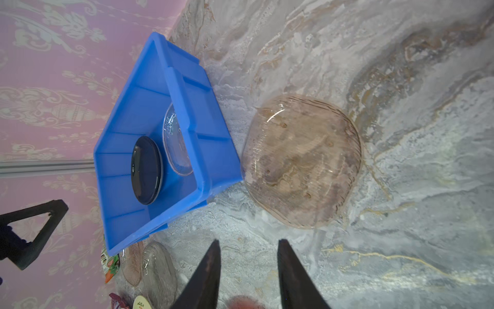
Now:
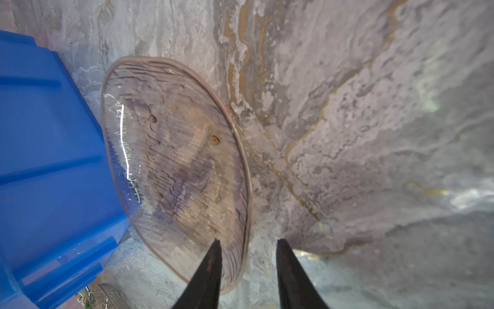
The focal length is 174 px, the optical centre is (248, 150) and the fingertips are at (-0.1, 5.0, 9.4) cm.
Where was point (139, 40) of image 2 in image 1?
[290, 84]
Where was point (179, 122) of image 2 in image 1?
[304, 130]
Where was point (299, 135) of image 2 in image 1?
[384, 149]
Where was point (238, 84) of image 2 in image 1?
[354, 120]
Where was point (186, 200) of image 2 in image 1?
[290, 176]
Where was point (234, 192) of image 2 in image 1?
[333, 174]
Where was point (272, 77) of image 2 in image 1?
[375, 122]
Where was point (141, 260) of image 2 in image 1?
[217, 221]
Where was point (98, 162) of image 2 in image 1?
[225, 142]
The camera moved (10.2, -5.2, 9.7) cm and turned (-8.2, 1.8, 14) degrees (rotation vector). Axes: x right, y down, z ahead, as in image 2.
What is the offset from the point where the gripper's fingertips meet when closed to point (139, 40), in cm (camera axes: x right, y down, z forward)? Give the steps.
Match in image 1: (290, 84)
Lens distortion: small
Without the rotation = (290, 84) rotated by (8.2, -1.8, -14) degrees = (266, 46)
Shift in x = 266 − 139 = 127 px
Pixels from centre = 266 − 248 = 18 px
Depth = (focal length × move right − pixels from centre × move ahead) / shift = (174 × 10.2 − 18 × 9.7) / 127 = (1774.8 − 174.6) / 127 = 1600.2 / 127 = 12.6 cm
Right of the camera ≈ -7.9 cm
Down from the camera ≈ -7.5 cm
Offset = (right, down, depth) − fingertips = (-7.9, -7.5, 12.6) − (-0.1, 5.0, 9.4) = (-7.8, -12.5, 3.2) cm
If I closed now, would that point be between the fingertips? no
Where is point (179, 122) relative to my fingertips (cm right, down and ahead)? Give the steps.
Match in image 1: (304, 130)
Lens distortion: small
Without the rotation = (304, 130) rotated by (8.2, -1.8, -14) degrees = (290, 92)
Shift in x = 290 − 179 = 111 px
Pixels from centre = 290 − 248 = 42 px
Depth = (focal length × move right − pixels from centre × move ahead) / shift = (174 × 10.2 − 42 × 9.7) / 111 = (1774.8 − 407.4) / 111 = 1367.4 / 111 = 12.3 cm
Right of the camera = (x − centre x) × depth / focal length = (179 − 248) × 12.3 / 174 = -4.9 cm
Down from the camera = (y − centre y) × depth / focal length = (122 − 150) × 12.3 / 174 = -2.0 cm
Offset = (right, down, depth) − fingertips = (-4.9, -2.0, 12.3) − (-0.1, 5.0, 9.4) = (-4.8, -7.0, 2.9) cm
If I closed now, would that point be between the fingertips? no
